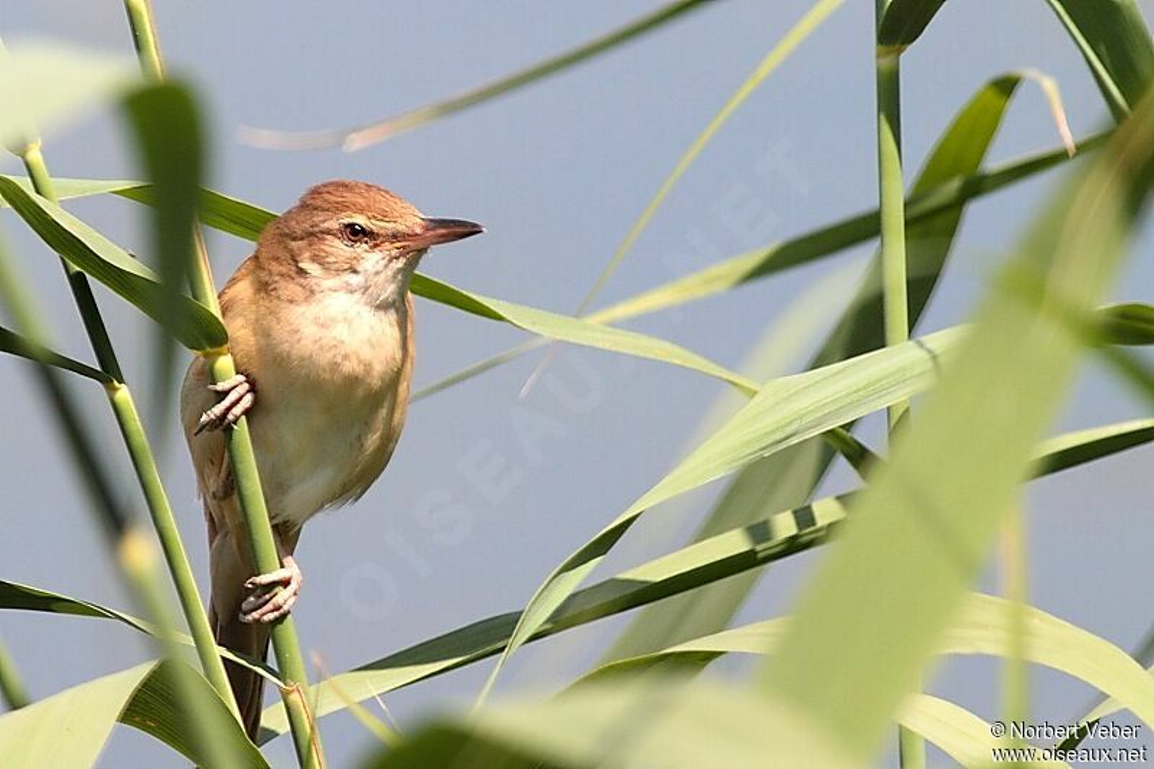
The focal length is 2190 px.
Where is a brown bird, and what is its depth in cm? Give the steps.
Pixel: (306, 390)
Edge pixels: (245, 727), (367, 186)
Span in pixels = √((367 - 245)² + (727 - 186)²) = 555 px
True span ≈ 15.5 cm
Distance = focal length · true span / span in pixels = 2190 · 15.5 / 555 = 61.2 cm
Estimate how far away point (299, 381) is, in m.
0.580
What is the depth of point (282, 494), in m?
0.632
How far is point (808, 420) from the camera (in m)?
0.365
